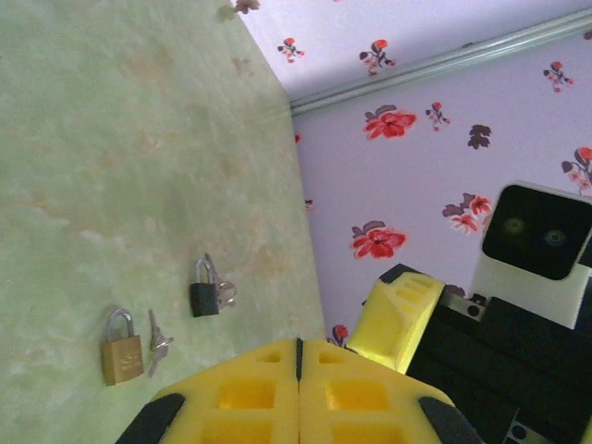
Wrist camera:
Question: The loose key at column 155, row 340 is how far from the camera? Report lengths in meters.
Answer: 0.253 meters.

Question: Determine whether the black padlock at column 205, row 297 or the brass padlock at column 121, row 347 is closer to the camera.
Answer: The brass padlock, I think.

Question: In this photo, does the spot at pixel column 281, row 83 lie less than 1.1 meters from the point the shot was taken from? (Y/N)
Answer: Y

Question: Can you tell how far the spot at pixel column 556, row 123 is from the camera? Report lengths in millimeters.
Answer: Its depth is about 734 millimeters.

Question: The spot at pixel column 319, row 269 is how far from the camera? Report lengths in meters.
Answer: That's 0.814 meters.

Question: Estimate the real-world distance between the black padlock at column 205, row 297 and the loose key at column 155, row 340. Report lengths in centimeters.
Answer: ~6.5 centimeters

